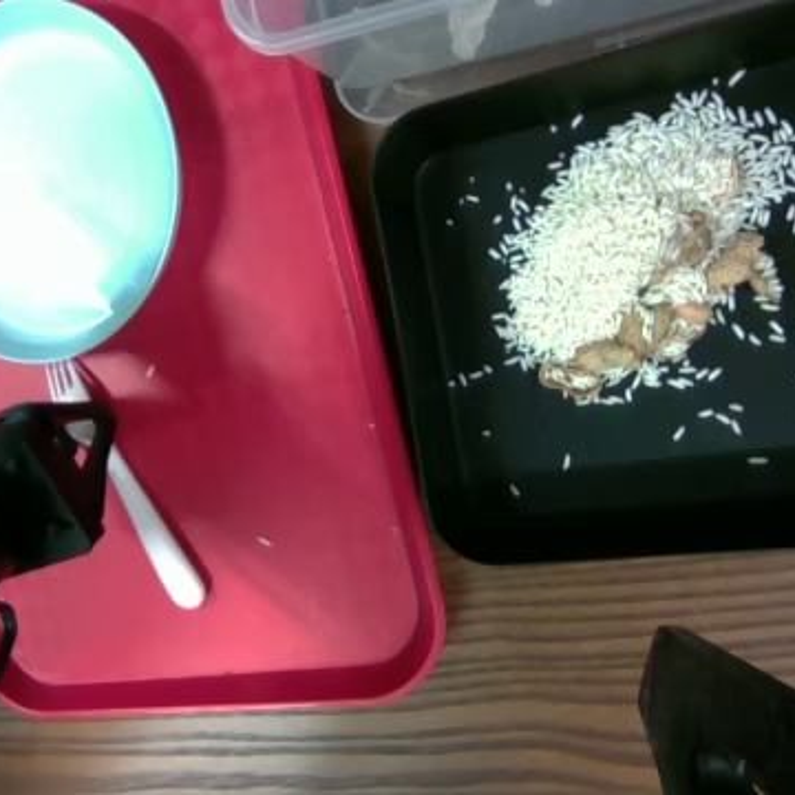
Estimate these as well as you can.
side shift to align with the white fork @ x=175, y=570:
Left by 0.067 meters
end effector to the white fork @ x=175, y=570 axial:
0.237 meters
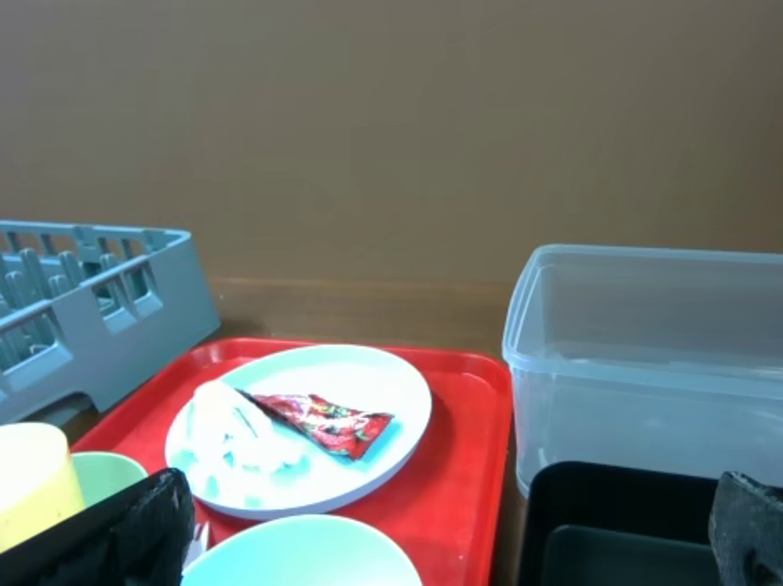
side shift to align with the cup @ x=107, y=471:
Left by 0.199 meters
end effector to the cup @ x=107, y=471 axial:
0.166 meters
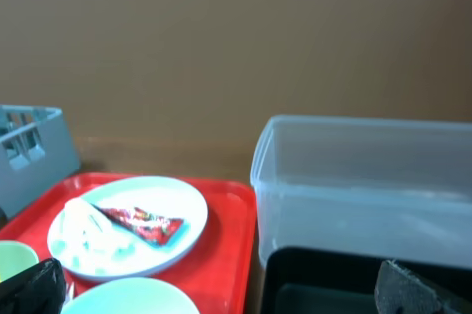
side shift to align with the cup @ x=15, y=255:
Left by 0.196 meters
end effector to the cup @ x=15, y=255 axial:
0.166 meters
